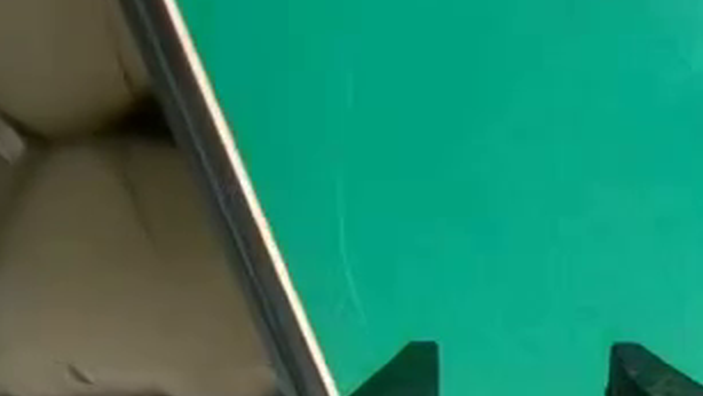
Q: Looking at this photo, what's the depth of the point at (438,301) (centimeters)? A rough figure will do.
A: approximately 24 centimeters
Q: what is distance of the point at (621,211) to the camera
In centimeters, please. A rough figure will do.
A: approximately 20 centimeters
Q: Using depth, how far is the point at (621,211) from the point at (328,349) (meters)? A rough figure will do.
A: approximately 0.12 meters
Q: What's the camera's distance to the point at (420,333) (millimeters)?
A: approximately 243 millimeters
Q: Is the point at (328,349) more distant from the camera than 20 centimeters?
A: yes
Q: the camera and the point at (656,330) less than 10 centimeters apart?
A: no
